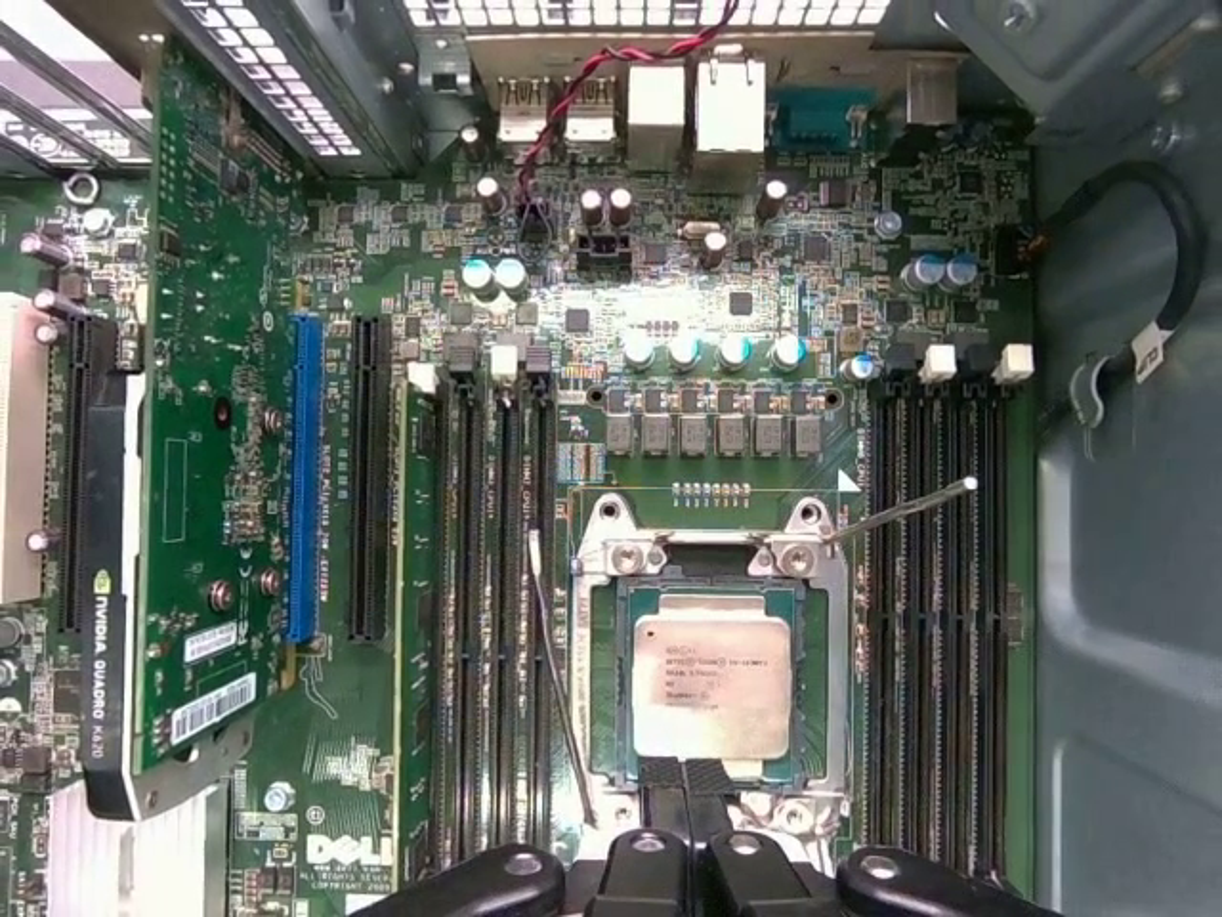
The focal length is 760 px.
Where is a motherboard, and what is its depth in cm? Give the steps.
Pixel: (443, 434)
Opposite edges: (46, 478), (1032, 478)
Apparent span = 1032 - 46 = 986 px
Actual span ≈ 27.9 cm
Depth = focal length × actual span / apparent span = 760 × 27.9 / 986 = 21.5 cm
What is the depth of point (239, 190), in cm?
17.4
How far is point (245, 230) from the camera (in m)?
0.177
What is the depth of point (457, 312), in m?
0.214
